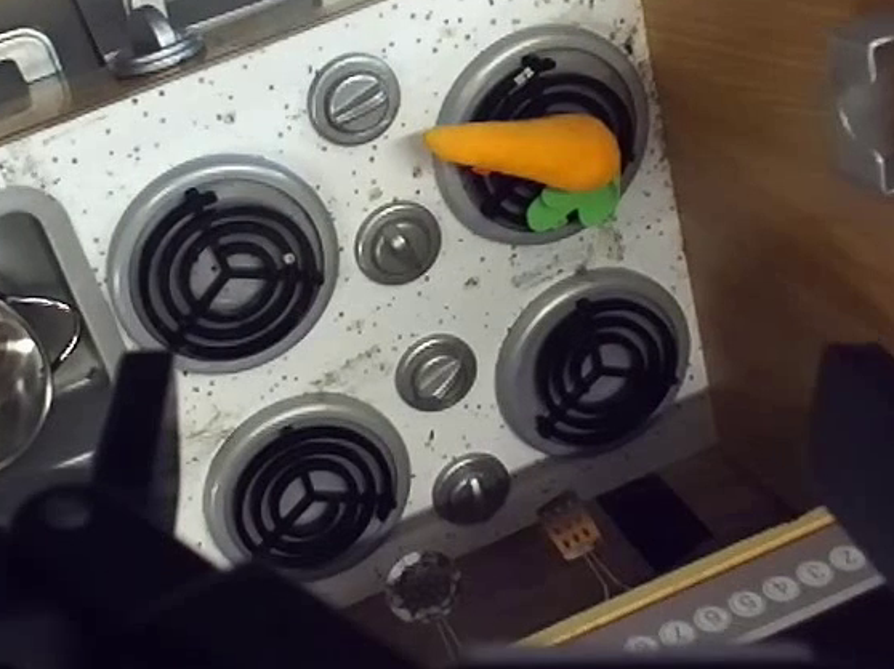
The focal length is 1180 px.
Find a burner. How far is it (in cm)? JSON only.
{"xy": [595, 357], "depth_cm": 73.7}
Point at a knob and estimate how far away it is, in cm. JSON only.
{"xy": [402, 232], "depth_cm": 69.9}
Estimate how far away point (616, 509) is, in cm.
78.5
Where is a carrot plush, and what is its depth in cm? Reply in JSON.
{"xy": [559, 149], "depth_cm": 65.0}
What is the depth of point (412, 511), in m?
0.775
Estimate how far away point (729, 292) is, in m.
0.708
